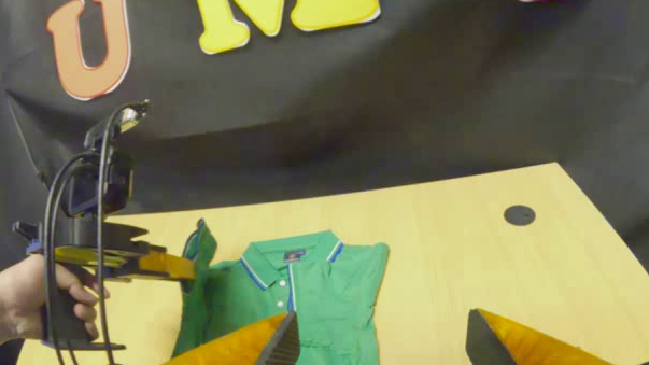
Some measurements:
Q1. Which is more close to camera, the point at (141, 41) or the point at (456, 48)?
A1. the point at (456, 48)

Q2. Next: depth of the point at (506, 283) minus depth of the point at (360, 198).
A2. -25.3 cm

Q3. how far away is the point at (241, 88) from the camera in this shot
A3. 60.8 cm

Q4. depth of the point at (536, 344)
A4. 9.5 cm

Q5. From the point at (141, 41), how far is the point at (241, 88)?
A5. 26.3 cm

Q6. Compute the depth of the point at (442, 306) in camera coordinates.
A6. 39.8 cm

